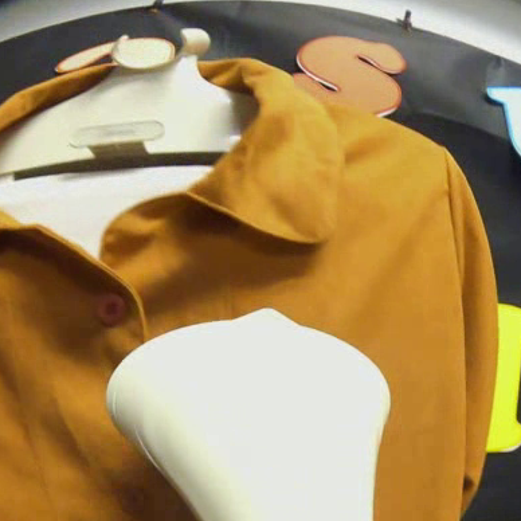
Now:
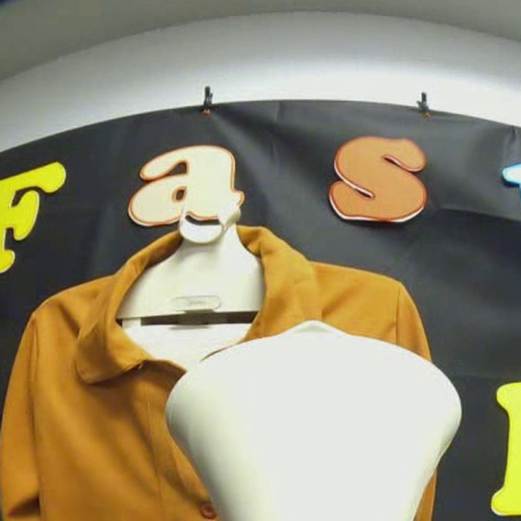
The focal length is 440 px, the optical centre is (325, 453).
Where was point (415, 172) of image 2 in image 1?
[392, 74]
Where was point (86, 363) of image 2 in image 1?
out of view
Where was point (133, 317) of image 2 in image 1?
[3, 173]
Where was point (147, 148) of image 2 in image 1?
[73, 45]
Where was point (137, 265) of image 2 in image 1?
[26, 101]
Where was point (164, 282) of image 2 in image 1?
[67, 121]
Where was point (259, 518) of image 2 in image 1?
moved
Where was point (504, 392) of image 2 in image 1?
hidden
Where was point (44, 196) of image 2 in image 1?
out of view
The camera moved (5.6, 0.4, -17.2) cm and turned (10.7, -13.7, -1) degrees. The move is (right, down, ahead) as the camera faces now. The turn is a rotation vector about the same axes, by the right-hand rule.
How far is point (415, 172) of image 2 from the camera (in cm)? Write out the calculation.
Same point in image 1: (392, 74)
Lens distortion: too large to triangulate
Depth: about 72.5 cm
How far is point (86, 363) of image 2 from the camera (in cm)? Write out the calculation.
Same point in image 1: out of view, so can't triangulate
Depth: about 34.3 cm
